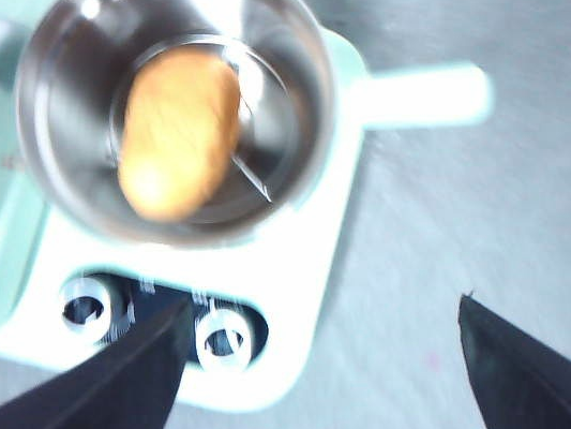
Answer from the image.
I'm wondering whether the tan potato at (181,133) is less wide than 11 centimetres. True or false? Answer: true
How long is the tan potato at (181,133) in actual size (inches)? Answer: That's around 3.5 inches.
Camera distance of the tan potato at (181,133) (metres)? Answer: Depth: 0.232 metres.
